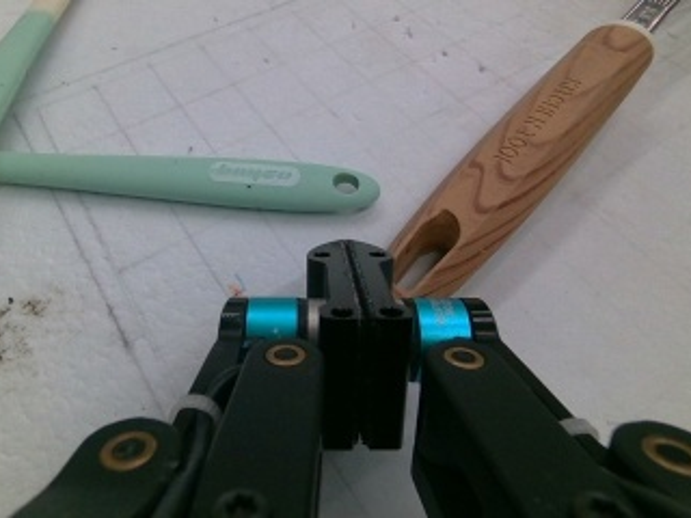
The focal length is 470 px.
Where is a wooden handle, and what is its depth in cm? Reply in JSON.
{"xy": [486, 199], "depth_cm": 11.4}
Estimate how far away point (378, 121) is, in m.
0.148
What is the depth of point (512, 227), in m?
0.116
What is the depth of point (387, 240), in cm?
12.5
